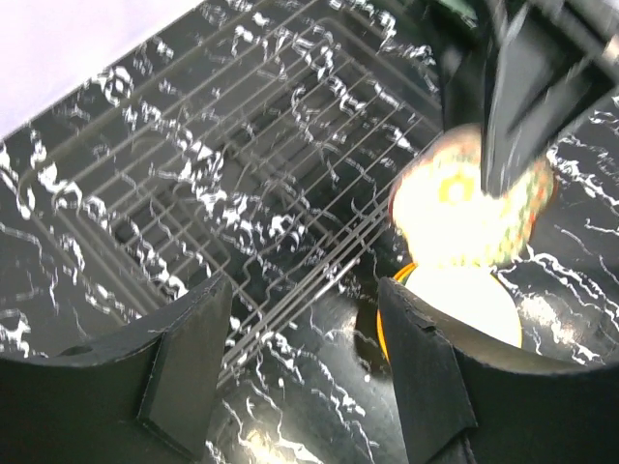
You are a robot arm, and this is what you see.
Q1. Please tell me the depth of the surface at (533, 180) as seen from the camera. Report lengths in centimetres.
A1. 22cm

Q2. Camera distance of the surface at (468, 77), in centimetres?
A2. 24cm

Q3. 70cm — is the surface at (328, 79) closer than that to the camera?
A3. yes

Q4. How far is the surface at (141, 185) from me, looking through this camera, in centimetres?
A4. 45cm

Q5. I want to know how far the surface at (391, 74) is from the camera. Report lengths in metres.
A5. 0.51m

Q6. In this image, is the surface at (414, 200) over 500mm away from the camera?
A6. no

